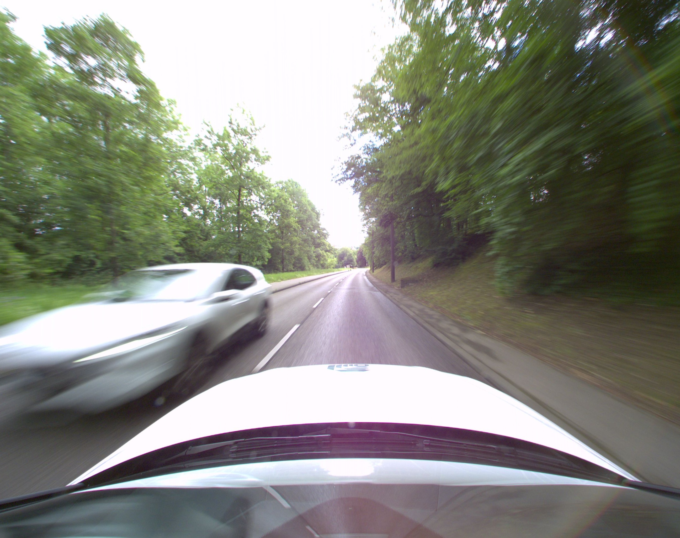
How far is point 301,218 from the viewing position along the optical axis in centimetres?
5702

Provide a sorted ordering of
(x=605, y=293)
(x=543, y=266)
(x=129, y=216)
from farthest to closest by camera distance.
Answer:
1. (x=129, y=216)
2. (x=543, y=266)
3. (x=605, y=293)

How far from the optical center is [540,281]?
6.18 m

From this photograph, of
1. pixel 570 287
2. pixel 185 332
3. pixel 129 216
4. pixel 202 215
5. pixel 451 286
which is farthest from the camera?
pixel 202 215

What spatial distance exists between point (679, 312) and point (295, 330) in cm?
663

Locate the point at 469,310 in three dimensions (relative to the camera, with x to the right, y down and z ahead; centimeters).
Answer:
(353, 119, 718)

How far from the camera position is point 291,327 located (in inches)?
254

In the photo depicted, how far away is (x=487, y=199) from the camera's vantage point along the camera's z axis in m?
5.92

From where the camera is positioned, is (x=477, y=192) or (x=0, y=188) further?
(x=0, y=188)

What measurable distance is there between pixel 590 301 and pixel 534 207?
2.15m

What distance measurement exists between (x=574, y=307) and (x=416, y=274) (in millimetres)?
12170

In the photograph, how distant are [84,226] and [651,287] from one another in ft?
60.8

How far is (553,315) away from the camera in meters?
5.00

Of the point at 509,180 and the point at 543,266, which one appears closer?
the point at 509,180

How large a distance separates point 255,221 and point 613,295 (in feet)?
111

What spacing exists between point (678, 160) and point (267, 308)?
23.4ft

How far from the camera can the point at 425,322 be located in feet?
21.7

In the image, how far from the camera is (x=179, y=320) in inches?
138

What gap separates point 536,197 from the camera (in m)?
5.53

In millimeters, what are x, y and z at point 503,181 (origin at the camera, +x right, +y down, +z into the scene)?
(2390, -1273, 3832)

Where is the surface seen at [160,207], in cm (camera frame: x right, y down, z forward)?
(-1031, -330, 1424)

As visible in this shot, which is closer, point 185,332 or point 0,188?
point 185,332

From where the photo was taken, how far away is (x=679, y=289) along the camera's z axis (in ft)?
12.5
